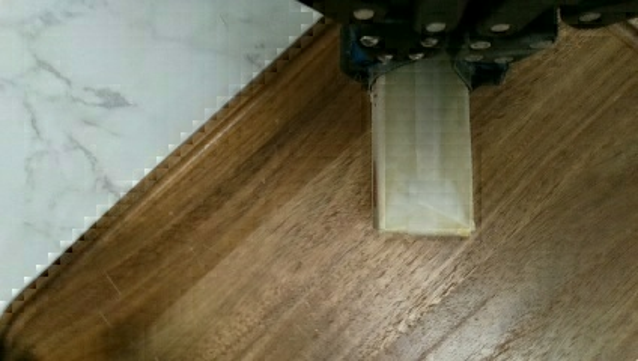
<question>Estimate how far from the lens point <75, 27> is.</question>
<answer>30.9 cm.</answer>
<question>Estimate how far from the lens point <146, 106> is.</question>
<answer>28.9 cm.</answer>
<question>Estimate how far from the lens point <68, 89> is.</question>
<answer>30.0 cm.</answer>
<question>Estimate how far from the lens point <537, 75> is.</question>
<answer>23.7 cm.</answer>
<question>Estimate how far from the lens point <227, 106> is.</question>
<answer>26.4 cm.</answer>
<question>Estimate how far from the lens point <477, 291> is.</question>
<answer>22.3 cm.</answer>
